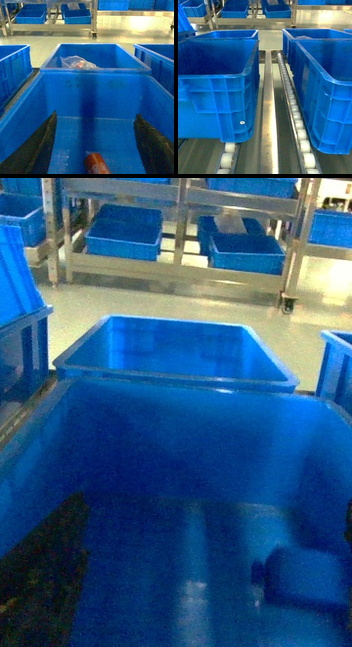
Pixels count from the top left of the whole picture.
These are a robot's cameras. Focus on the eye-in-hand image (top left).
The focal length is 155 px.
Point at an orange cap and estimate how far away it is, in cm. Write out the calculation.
Pixel: (96, 163)
Endpoints: (84, 163), (106, 163)
Size in the image = 106 - 84 = 22 px
Actual size ≈ 4.7 cm
Distance from the camera = focal length · actual size / size in the image = 155 · 4.7 / 22 = 33.1 cm
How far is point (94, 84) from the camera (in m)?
0.46
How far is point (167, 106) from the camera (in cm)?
33.1
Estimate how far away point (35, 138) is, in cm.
7.7
